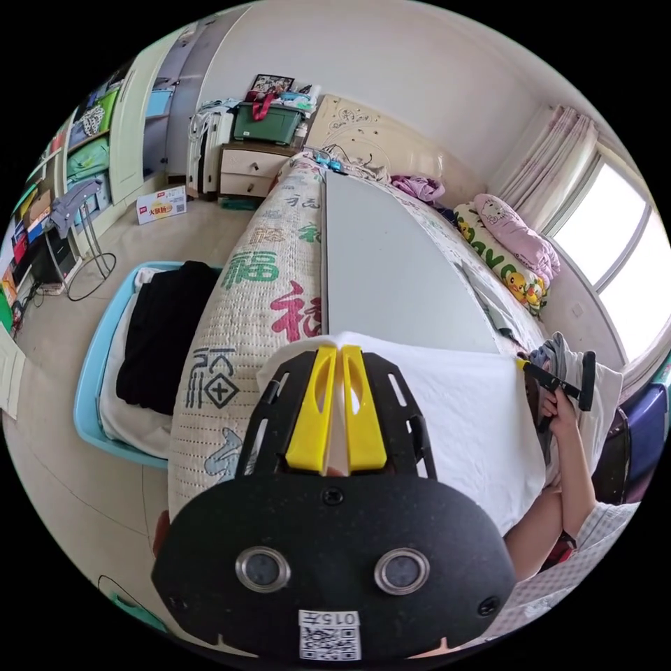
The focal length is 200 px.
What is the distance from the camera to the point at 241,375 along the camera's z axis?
0.698ft

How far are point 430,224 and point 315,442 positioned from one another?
55.76 inches

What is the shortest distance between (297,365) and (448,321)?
421 millimetres

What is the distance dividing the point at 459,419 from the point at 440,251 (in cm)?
72.9

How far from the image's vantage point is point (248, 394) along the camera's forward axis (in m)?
0.204

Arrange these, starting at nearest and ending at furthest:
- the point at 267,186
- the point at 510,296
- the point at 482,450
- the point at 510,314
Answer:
the point at 482,450 → the point at 510,314 → the point at 510,296 → the point at 267,186

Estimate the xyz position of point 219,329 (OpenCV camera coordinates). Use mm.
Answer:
(-163, -16, 240)

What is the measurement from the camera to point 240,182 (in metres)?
1.149

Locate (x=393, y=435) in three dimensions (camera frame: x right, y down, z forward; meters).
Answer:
(0.021, 0.036, 0.068)

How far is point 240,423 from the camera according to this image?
0.184 metres

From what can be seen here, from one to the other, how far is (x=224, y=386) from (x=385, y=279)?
1.196 ft

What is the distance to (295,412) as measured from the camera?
0.253 ft

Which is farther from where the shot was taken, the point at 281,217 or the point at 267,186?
the point at 267,186

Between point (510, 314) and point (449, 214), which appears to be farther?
point (449, 214)

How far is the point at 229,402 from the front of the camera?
194 millimetres

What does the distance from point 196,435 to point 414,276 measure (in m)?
0.540

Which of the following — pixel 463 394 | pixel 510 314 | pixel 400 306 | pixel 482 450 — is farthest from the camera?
pixel 510 314

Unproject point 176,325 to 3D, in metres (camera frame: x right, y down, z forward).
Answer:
(-0.370, -0.037, 0.359)

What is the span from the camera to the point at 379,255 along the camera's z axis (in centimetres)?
46.5

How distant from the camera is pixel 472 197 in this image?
1683mm

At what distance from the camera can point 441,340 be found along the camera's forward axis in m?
0.362

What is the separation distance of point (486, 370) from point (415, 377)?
0.688 ft

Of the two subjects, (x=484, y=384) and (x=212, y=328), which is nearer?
(x=212, y=328)
